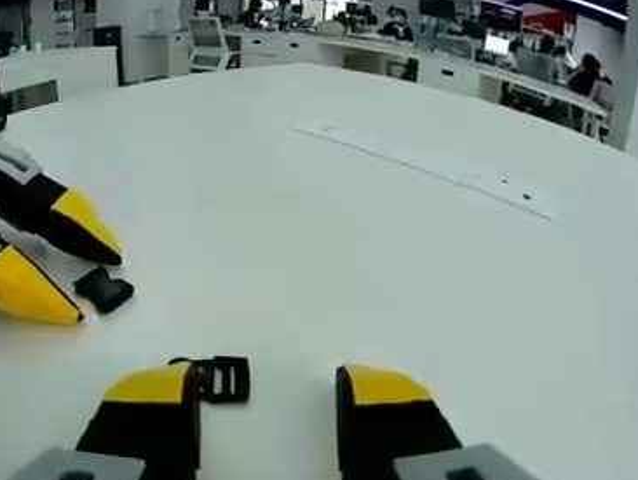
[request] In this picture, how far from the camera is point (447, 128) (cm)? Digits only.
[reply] 48.2
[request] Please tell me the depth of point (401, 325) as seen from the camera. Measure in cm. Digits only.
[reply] 17.0
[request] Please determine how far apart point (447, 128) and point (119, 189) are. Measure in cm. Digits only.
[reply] 42.3
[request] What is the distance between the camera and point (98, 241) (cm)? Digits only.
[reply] 16.8
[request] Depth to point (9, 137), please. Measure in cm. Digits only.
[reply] 35.0
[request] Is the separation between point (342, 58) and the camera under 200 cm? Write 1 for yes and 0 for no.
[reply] 0
